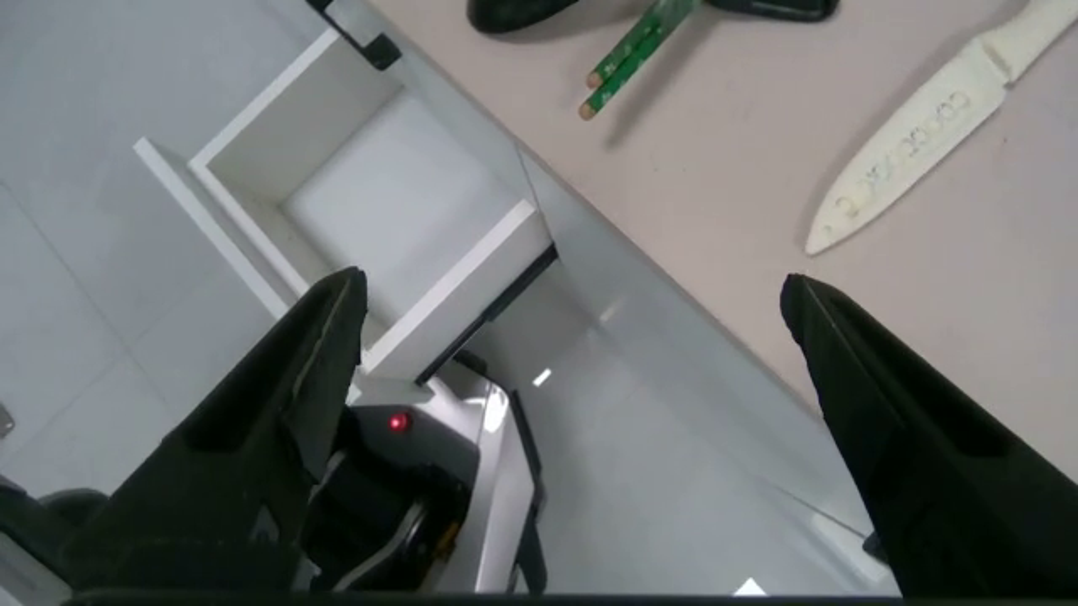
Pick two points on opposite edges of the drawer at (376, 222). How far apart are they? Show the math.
True size ≈ 34.2 cm
Opposite edges: (266, 90), (466, 329)
Size in pixels = sqrt((466 - 266)^2 + (329 - 90)^2) = 312 px
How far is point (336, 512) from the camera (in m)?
0.90
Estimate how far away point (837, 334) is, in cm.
10.1
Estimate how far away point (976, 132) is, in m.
0.26
